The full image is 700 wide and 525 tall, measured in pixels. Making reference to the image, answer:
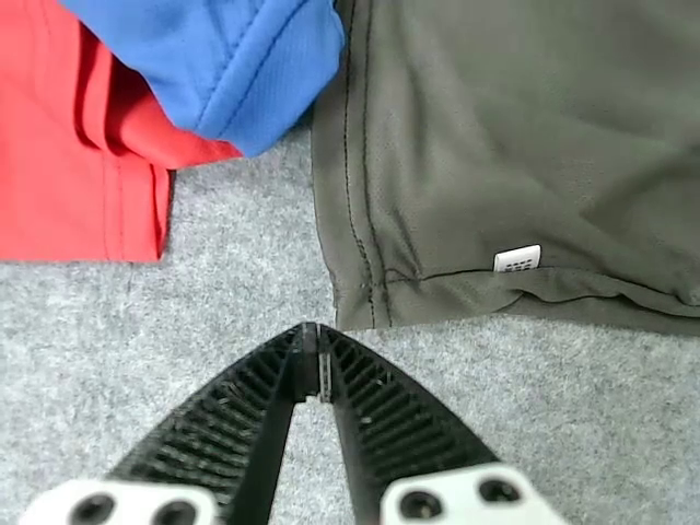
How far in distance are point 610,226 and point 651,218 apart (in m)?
0.01

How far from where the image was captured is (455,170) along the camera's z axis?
0.18m

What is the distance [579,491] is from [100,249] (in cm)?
21.2

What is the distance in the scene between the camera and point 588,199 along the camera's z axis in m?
0.18

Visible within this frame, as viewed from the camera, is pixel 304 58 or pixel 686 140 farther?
pixel 686 140

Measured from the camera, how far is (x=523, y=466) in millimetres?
200

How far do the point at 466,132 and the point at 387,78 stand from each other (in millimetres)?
35

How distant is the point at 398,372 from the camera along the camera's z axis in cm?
10.7

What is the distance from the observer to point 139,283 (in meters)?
0.20

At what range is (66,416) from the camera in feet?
0.68

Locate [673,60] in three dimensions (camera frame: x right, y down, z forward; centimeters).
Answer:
(12.2, -7.2, 18.0)

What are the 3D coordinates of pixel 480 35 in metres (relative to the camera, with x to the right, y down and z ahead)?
(0.052, -0.080, 0.181)

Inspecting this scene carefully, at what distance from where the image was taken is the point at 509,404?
0.649ft

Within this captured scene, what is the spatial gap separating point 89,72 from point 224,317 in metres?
0.10

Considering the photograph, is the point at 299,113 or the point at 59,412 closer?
the point at 299,113

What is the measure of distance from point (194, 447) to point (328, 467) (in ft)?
0.44

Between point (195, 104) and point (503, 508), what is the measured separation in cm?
13.0

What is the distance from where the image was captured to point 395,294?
0.620ft

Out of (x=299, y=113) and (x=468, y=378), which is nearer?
(x=299, y=113)

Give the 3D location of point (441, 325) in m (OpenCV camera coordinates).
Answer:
(0.041, 0.027, 0.196)

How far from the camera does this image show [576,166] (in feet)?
0.60
